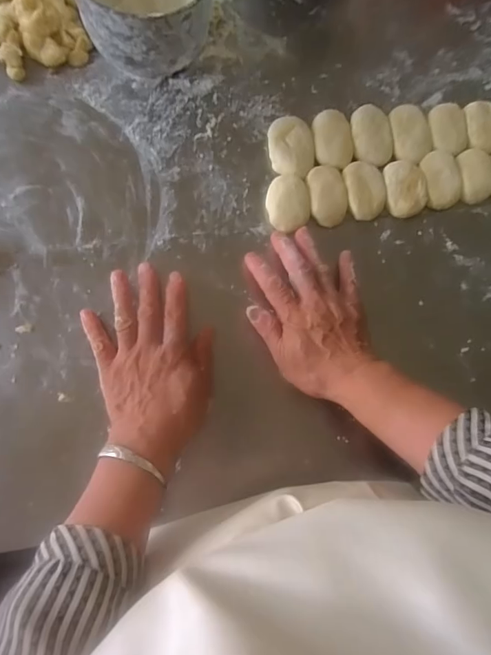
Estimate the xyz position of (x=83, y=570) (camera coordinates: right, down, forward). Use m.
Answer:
(-0.112, 0.169, 0.297)

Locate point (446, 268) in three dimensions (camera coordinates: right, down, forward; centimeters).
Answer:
(22.4, -6.5, 48.2)

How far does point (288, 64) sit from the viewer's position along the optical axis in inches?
20.04

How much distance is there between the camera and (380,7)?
52.9cm

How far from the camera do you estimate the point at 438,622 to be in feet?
0.583

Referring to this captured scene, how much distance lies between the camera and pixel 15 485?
411 millimetres

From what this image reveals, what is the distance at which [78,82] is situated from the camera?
48.0 centimetres

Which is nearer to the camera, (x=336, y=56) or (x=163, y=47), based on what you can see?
(x=163, y=47)

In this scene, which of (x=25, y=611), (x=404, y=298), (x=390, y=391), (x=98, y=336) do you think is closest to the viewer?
(x=25, y=611)

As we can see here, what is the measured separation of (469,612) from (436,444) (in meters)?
0.165

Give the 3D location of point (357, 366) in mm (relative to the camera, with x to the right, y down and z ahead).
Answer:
(101, 36, 389)

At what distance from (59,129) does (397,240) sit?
385 mm

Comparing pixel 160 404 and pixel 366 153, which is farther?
pixel 366 153

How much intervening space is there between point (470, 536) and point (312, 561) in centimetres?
8.1

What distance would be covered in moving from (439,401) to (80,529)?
0.297 metres

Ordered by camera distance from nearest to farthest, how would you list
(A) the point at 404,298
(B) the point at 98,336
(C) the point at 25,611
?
1. (C) the point at 25,611
2. (B) the point at 98,336
3. (A) the point at 404,298

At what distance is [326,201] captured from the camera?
469mm

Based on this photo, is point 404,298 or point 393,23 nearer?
point 404,298

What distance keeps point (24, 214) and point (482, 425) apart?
18.54 inches

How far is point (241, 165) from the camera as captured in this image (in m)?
0.487

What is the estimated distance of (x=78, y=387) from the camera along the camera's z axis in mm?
431

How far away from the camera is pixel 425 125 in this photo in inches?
19.40

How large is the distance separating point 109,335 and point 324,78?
14.99 inches
